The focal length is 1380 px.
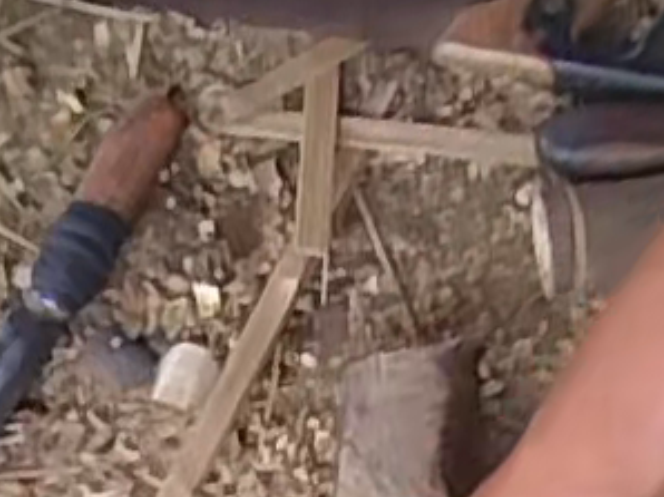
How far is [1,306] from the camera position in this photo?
2.534ft

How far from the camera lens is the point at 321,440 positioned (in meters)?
0.722

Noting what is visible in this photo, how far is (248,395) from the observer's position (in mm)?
728

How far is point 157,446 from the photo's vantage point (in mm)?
725

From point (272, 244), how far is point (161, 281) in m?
0.066

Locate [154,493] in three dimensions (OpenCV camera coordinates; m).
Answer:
(-0.092, 0.127, 0.710)

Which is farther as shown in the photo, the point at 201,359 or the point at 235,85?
the point at 235,85

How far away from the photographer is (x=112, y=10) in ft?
2.820

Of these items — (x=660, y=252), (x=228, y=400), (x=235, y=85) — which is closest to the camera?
(x=660, y=252)

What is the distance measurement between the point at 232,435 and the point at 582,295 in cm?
19.9

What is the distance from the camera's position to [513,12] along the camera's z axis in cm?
82.7

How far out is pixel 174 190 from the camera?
80.3 centimetres

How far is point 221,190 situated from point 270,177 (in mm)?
30

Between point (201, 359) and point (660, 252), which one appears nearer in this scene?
point (660, 252)

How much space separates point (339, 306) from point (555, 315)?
0.118 meters

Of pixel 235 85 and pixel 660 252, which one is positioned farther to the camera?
pixel 235 85

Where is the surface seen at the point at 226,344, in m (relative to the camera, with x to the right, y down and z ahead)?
(-0.058, 0.053, 0.757)

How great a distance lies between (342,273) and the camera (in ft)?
2.574

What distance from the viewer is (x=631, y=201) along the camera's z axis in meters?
0.733

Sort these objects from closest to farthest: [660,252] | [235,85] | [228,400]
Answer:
[660,252] < [228,400] < [235,85]

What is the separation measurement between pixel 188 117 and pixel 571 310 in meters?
0.250

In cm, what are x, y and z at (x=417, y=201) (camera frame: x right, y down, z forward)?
(4.9, -2.6, 79.4)

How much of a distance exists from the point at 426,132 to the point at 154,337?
19.7 centimetres
